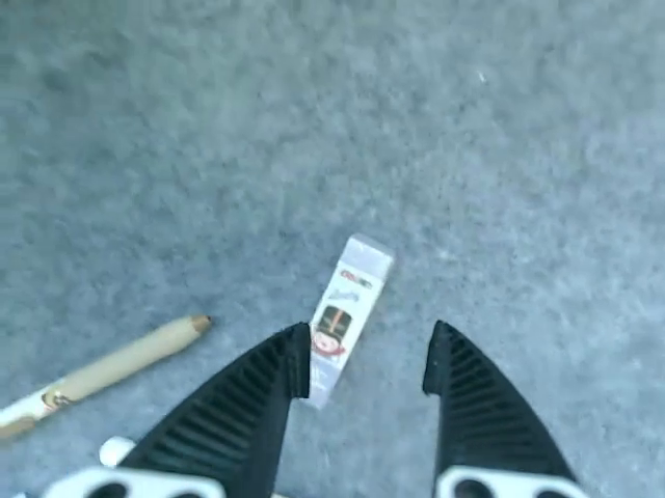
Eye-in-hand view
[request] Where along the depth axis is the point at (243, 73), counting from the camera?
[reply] The depth is 0.162 metres.
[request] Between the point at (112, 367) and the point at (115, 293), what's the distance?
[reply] They're about 0.029 metres apart.
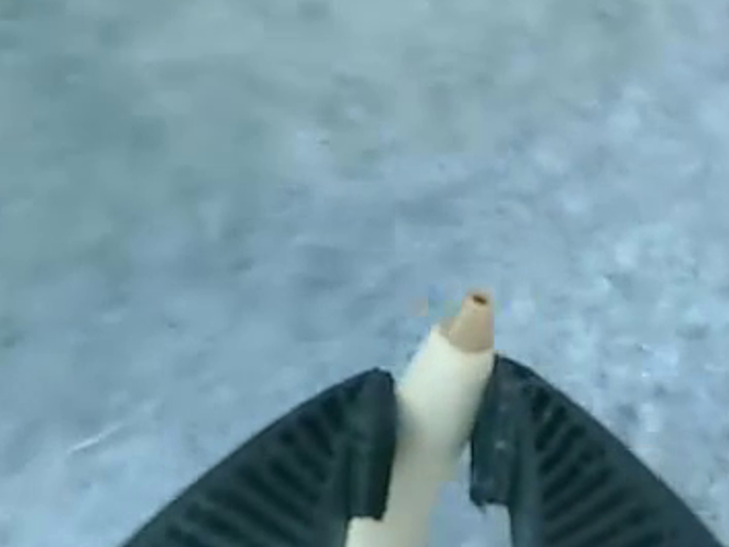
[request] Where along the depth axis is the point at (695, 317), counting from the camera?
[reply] The depth is 0.142 metres.
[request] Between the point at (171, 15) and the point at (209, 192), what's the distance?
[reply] They're about 0.031 metres apart.
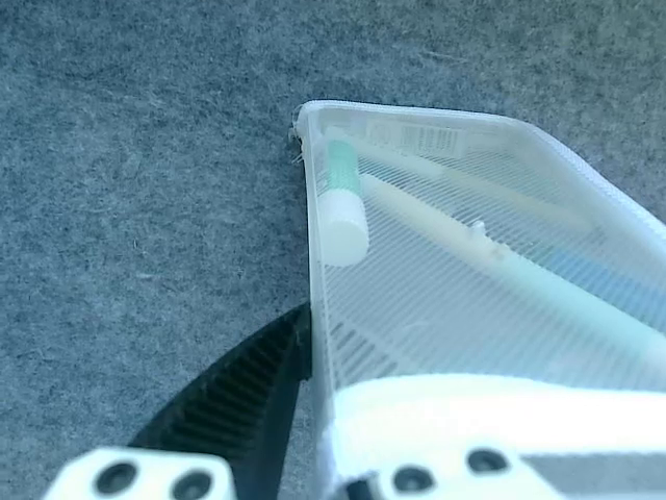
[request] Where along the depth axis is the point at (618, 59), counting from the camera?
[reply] The depth is 0.282 metres.
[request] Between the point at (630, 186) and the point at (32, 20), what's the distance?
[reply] They're about 0.360 metres apart.
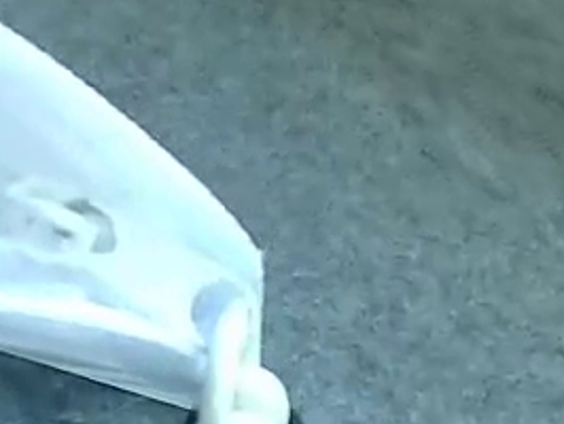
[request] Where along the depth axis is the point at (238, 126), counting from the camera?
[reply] The depth is 0.370 metres.
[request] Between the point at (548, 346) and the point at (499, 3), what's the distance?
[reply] They're about 0.174 metres apart.
